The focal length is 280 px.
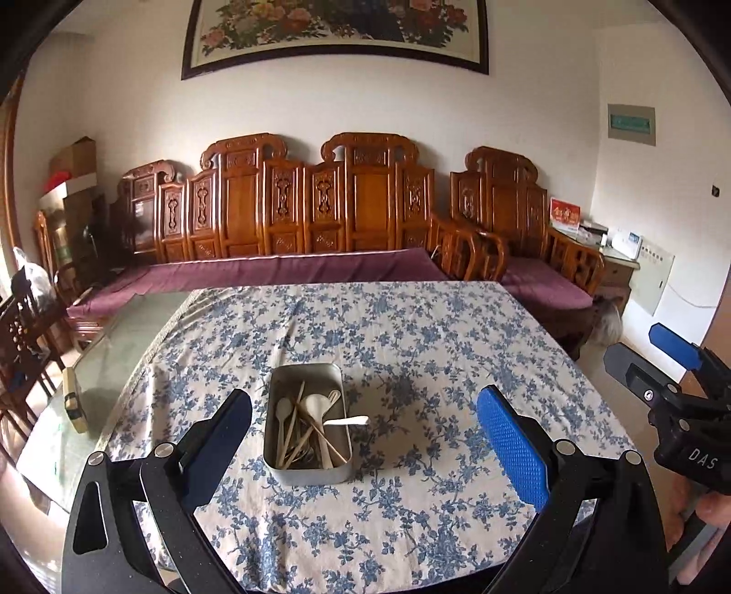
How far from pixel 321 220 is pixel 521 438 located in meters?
1.469

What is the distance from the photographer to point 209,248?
1.400 meters

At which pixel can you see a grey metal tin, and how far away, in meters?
[308, 471], 0.314 meters

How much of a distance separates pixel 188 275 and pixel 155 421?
1040mm

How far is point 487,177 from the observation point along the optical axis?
55.02 inches

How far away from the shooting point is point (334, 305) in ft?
2.530

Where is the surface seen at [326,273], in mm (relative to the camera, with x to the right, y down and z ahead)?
(-170, -163, 1220)

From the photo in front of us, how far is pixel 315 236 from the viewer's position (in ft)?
4.748

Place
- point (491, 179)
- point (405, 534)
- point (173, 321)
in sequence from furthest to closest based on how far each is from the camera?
point (491, 179), point (173, 321), point (405, 534)

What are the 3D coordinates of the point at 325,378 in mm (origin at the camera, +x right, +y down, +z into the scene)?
(-73, 124, 505)

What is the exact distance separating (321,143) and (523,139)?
4.121 feet

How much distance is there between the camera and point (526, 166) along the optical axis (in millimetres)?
1369

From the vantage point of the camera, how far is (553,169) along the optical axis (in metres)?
1.416

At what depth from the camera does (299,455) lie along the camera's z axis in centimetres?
36.9

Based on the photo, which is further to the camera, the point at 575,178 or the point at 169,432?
the point at 575,178

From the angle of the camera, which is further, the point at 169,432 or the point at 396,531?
the point at 169,432

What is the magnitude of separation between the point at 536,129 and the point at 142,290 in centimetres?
249.0

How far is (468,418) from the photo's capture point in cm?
45.1

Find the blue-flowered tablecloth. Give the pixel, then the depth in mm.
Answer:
(411, 347), 622 mm

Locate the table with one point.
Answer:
[118,329]
